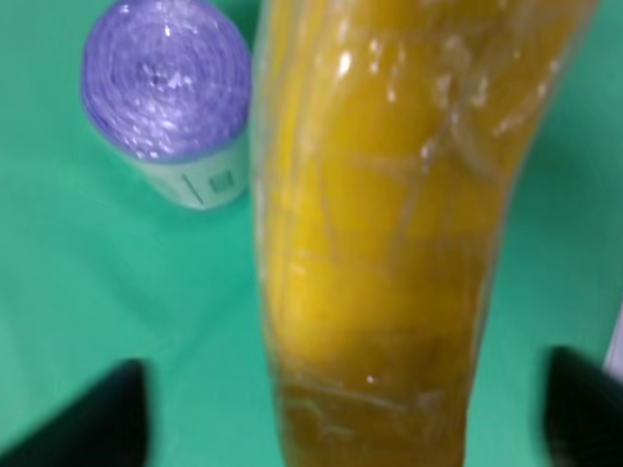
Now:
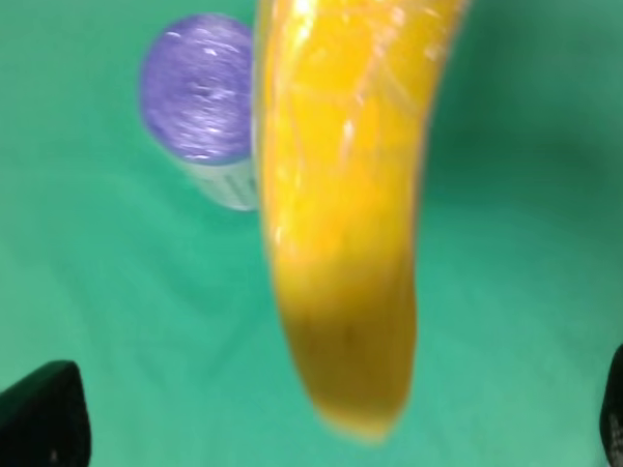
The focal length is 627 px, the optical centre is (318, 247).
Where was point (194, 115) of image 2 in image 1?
[145, 106]
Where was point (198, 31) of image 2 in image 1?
[152, 7]
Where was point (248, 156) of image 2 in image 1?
[208, 155]
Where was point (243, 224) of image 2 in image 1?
[199, 223]
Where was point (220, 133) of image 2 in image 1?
[175, 127]
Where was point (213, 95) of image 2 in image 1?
[168, 83]
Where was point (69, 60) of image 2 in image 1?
[3, 33]
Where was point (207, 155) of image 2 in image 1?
[160, 153]
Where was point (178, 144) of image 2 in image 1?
[126, 139]
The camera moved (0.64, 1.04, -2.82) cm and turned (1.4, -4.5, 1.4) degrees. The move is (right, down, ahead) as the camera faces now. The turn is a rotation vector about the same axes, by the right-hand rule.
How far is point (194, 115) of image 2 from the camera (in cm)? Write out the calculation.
Match in image 1: (145, 106)
Lens distortion: small
Without the rotation = (145, 106) rotated by (-1.4, 4.5, -1.4) degrees = (195, 128)
Shift in y = 128 − 115 = 13 px
Pixels from centre = 128 − 247 = -119 px
Depth = (focal length × move down − pixels from centre × move ahead) ÷ shift = (627 × 1.04 − (-119) × (-2.82)) ÷ 13 = (652.08 − 335.58) ÷ 13 = 316.5 ÷ 13 = 24.3 cm
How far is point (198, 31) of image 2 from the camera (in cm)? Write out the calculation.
Match in image 1: (152, 7)
Lens distortion: small
Without the rotation = (152, 7) rotated by (-1.4, 4.5, -1.4) degrees = (200, 32)
Shift in x = 200 − 198 = 2 px, too small to triangulate
Estimated depth ≈ 24.7 cm
